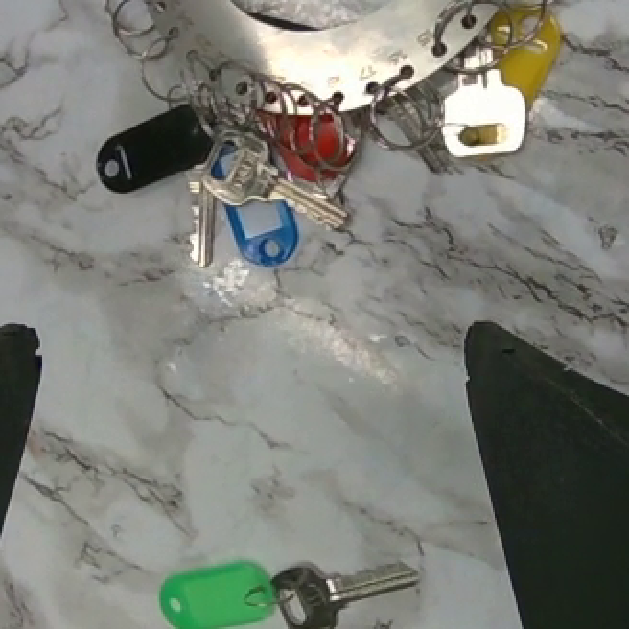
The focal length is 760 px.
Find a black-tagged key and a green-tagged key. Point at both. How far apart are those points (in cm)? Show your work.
Black-tagged key: pixel (167, 142), depth ≈ 26.7 cm
Green-tagged key: pixel (219, 597), depth ≈ 27.3 cm
Difference across the image ≈ 16.5 cm
Depth difference = 27.3 - 26.7 = 0.6 cm
Distance = √(difference across the image² + depth difference²) = √(16.5² + 0.6²) = 16.5 cm
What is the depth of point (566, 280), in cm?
22.4
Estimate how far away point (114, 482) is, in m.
0.29
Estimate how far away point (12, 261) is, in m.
0.30
